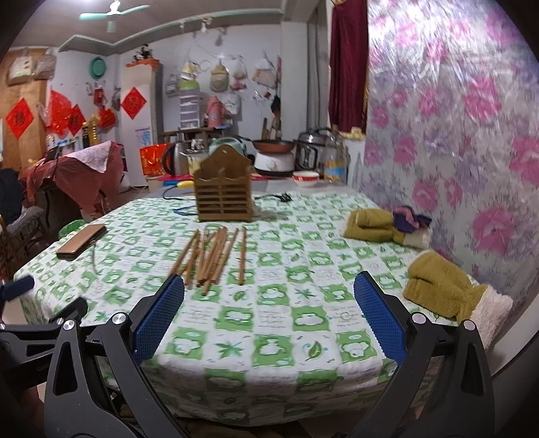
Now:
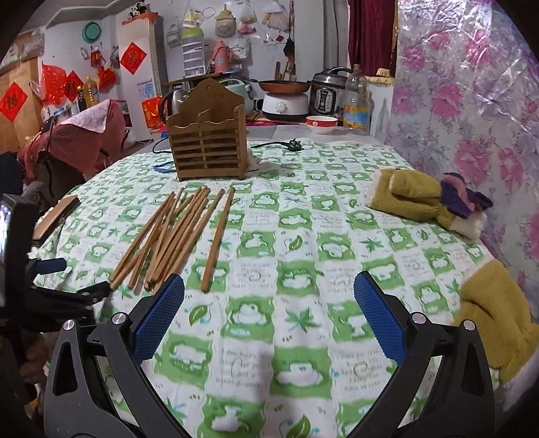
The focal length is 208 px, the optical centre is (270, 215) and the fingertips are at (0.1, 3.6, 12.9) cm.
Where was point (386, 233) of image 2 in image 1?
[354, 250]
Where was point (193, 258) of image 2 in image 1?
[227, 268]
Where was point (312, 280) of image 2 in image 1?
[307, 274]
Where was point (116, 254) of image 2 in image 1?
[162, 267]
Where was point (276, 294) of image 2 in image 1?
[287, 282]
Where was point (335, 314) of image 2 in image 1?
[324, 290]
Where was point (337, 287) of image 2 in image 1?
[323, 278]
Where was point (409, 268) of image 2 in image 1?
[370, 267]
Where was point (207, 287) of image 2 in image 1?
[242, 282]
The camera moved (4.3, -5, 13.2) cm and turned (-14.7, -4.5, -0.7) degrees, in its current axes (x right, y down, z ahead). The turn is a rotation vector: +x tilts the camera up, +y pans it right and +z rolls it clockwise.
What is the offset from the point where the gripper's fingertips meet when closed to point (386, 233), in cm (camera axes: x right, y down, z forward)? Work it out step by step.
Same point in image 1: (354, 250)
Lens distortion: significant, but it mostly cancels in the depth
Corrected for the turn = (354, 250) rotated by (14.7, 4.5, 0.7) degrees = (373, 198)
Shift in y = 198 - 233 = -35 px
Pixels from centre = 198 - 215 = -17 px
Depth = (focal length * move down - pixels from centre * move ahead) / shift = (208 * (-5) - (-17) * 13.2) / (-35) = (-1040 - (-224.4)) / (-35) = -815.6 / (-35) = 23.3 cm
Right of the camera ~ 14.8 cm
Down from the camera ~ 2.3 cm
Offset = (right, down, depth) - fingertips = (14.8, 2.3, 23.3) - (0.1, 3.6, 12.9) = (14.7, -1.3, 10.4) cm
Would the fingertips close on that exact spot? no
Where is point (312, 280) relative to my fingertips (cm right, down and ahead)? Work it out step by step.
Same point in image 1: (307, 274)
Lens distortion: small
Corrected for the turn = (307, 274) rotated by (14.7, 4.5, 0.7) degrees = (322, 220)
Shift in y = 220 - 280 = -60 px
Pixels from centre = 220 - 215 = 5 px
Depth = (focal length * move down - pixels from centre * move ahead) / shift = (208 * (-5) - 5 * 13.2) / (-60) = (-1040 - 66) / (-60) = -1106 / (-60) = 18.4 cm
Right of the camera ~ 3.9 cm
Down from the camera ~ 6.0 cm
Offset = (right, down, depth) - fingertips = (3.9, 6.0, 18.4) - (0.1, 3.6, 12.9) = (3.8, 2.4, 5.5) cm
Would the fingertips close on that exact spot? no
